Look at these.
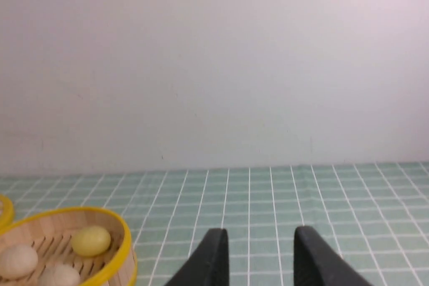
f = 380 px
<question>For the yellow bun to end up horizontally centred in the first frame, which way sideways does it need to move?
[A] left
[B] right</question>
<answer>B</answer>
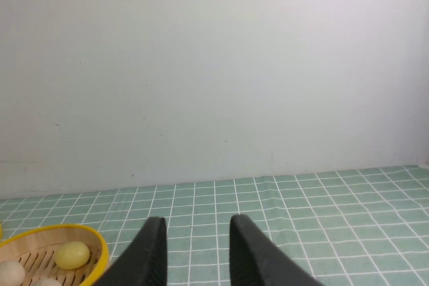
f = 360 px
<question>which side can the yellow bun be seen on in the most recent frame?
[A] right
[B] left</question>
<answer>B</answer>
